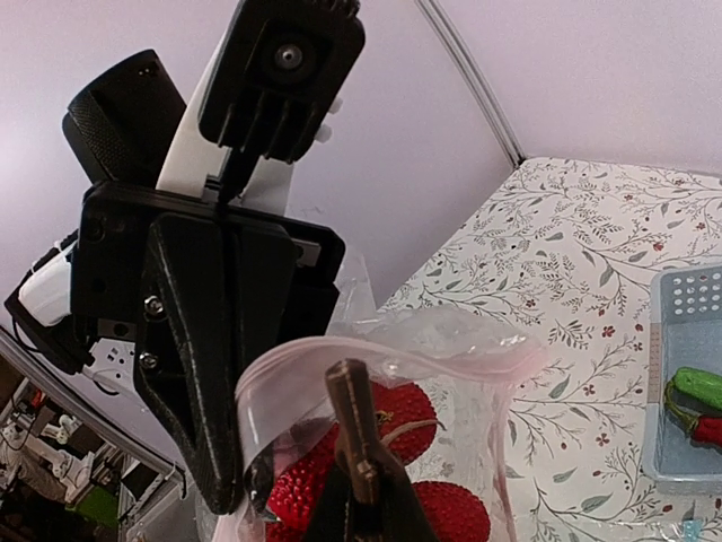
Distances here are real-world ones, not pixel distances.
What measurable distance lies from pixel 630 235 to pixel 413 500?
0.547 meters

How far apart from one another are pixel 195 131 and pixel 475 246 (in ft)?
1.998

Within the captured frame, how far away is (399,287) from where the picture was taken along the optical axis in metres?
0.724

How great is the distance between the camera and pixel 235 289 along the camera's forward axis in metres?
0.097

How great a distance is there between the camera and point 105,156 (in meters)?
0.155

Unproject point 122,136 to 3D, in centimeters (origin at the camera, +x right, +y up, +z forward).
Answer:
(-11.3, 6.3, 15.0)

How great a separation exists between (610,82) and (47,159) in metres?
0.917

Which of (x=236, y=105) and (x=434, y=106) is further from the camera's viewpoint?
(x=434, y=106)

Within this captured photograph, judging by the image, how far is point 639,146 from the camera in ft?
1.715

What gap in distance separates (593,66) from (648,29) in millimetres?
129

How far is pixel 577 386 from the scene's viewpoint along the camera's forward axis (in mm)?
369

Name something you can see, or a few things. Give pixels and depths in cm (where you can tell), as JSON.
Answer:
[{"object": "blue basket", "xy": [683, 305], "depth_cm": 30.7}, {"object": "red chili", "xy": [709, 429]}]

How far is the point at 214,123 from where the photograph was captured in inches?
3.90

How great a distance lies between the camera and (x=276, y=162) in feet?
0.438

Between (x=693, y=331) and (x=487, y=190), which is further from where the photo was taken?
(x=487, y=190)

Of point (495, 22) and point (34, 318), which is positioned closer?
point (34, 318)

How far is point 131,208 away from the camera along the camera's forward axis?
101mm

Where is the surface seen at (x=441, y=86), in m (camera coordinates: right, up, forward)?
(0.163, 0.375, 0.721)
